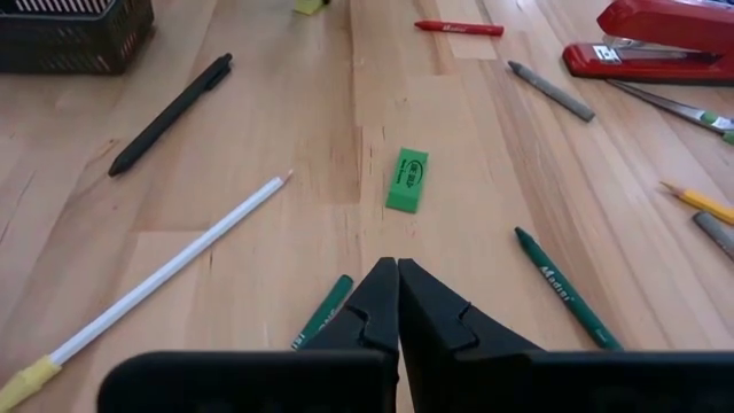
### How much should the hand move in the plane perpendicular to the gripper's axis to point right at the grey pen seen at <579, 109>?
16.3 cm to the right; 2.5 cm up

### how much distance between gripper fingers and the green pen seen at <592, 325>
14.6 cm

### What depth would a depth sensor at the camera report for the whitish pencil seen at <31, 378>?
17.2 cm

### What direction, left or right, puts the gripper in line with the whitish pencil seen at <31, 378>?
left

### Does the black pen seen at <215, 73> lie left or right of the jaws?
left

### Are my finger tips less than 30 cm off from the green eraser seen at <406, 185>? (yes/no)
yes

### Please tell me the depth of the grey pen seen at <579, 109> as seen from the camera.
29.8 cm

